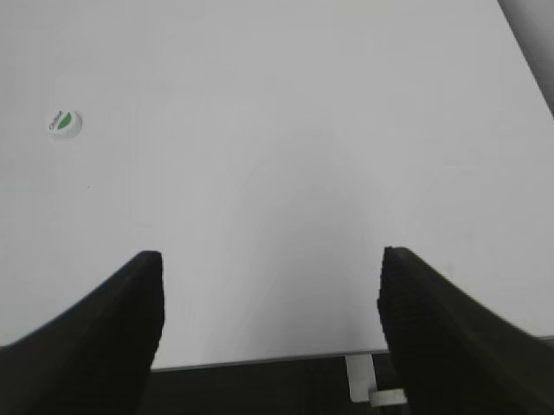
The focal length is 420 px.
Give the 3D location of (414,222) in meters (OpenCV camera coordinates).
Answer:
(0.120, 0.027, 0.377)

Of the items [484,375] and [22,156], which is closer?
[484,375]

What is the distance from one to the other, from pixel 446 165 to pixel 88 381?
38.7 cm

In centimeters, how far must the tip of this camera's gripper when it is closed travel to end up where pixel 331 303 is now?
23.5

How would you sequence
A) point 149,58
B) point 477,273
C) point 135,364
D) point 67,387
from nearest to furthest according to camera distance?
point 67,387 → point 135,364 → point 477,273 → point 149,58

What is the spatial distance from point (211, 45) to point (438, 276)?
0.431 m

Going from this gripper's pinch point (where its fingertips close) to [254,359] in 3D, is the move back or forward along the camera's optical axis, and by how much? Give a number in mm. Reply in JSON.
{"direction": "forward", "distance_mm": 202}

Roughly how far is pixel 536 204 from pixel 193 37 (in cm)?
38.8

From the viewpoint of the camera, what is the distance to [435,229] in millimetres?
374

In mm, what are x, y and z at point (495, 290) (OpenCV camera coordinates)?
(177, 80, 350)

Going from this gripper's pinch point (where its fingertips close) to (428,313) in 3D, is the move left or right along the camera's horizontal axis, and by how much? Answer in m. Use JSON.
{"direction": "right", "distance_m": 0.033}

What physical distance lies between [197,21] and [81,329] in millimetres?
472

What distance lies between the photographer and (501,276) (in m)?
0.356

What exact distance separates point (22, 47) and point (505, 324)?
536 millimetres

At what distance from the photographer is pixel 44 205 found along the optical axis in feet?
1.248

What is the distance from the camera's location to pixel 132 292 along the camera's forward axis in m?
0.095

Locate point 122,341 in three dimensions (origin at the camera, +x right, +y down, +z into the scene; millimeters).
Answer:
(-33, 32, 91)

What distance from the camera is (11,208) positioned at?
378mm

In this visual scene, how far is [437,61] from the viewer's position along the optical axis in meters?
0.468

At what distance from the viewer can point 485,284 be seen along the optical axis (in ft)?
1.157

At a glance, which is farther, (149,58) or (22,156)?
(149,58)

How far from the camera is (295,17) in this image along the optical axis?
0.496 m

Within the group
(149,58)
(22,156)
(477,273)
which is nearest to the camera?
(477,273)

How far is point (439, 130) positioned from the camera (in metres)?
0.425

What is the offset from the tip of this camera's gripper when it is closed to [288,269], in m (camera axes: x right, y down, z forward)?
(0.009, 0.040, 0.235)

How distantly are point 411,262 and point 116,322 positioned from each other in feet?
0.229

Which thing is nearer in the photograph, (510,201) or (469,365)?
(469,365)
